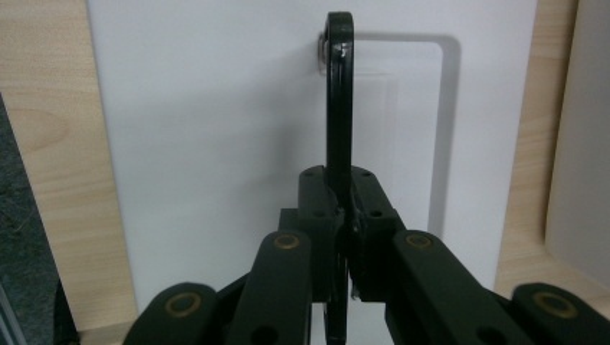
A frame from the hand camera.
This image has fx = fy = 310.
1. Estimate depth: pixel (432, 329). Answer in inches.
2.2 inches
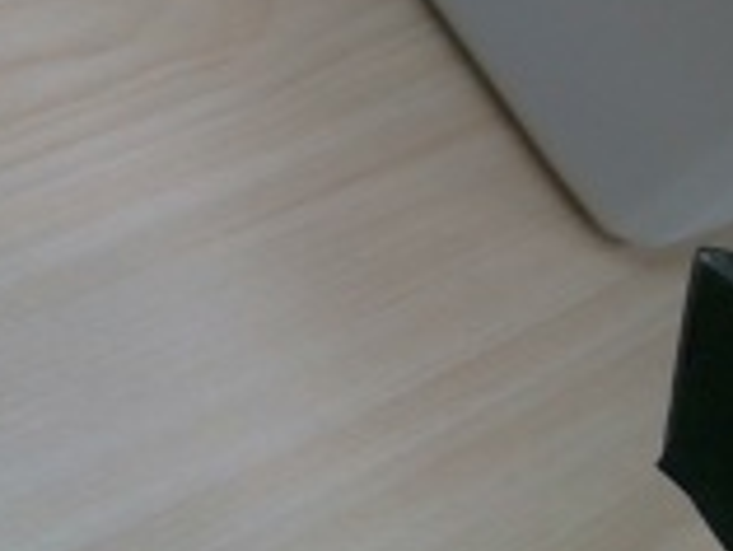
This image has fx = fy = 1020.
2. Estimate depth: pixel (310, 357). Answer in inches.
7.7 inches
